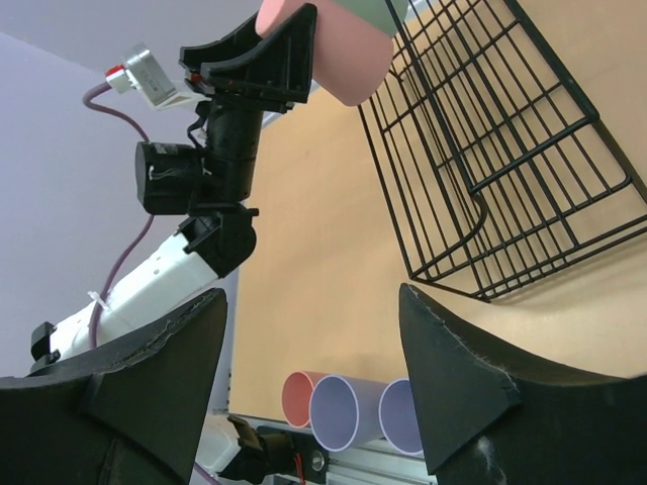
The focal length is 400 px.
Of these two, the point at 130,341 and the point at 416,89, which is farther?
the point at 416,89

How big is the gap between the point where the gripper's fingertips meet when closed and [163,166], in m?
0.29

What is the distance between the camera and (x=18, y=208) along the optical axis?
2.414 ft

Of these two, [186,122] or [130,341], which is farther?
[186,122]

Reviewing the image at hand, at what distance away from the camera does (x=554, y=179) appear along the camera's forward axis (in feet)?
1.54

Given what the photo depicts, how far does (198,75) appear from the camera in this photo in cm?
37.9

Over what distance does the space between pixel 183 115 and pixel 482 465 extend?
108.2cm

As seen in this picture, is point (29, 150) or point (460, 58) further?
point (29, 150)

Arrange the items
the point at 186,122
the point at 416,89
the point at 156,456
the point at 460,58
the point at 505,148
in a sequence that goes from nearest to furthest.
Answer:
the point at 156,456 < the point at 505,148 < the point at 460,58 < the point at 416,89 < the point at 186,122

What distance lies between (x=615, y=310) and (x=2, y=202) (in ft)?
3.12

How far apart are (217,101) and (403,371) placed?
425 mm

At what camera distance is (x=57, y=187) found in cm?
78.5

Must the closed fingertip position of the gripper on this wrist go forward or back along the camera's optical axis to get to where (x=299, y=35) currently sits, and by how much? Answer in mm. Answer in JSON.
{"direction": "forward", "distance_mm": 217}

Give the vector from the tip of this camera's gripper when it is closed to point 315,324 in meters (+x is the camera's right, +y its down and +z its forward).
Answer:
(-0.012, 0.125, 0.576)

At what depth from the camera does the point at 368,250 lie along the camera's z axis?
0.67 m

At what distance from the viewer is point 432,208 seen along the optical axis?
1.933 ft

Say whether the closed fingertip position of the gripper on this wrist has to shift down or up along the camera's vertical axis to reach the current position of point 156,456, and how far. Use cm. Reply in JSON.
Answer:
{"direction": "down", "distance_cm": 2.8}

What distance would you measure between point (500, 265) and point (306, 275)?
0.38 metres

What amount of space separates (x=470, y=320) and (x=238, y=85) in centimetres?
38.8

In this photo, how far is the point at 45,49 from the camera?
2.598 feet

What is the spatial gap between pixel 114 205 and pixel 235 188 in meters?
0.55

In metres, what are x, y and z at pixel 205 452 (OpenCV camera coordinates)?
(-0.173, 0.299, 0.572)

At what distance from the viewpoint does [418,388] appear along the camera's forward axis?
11.9 cm

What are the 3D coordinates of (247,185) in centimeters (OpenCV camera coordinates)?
(-8.6, -6.6, 44.0)

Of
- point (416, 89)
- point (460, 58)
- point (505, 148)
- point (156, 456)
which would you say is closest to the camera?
point (156, 456)

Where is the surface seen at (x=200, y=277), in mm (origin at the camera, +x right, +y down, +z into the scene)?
(-138, 35, 442)

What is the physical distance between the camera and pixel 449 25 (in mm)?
647
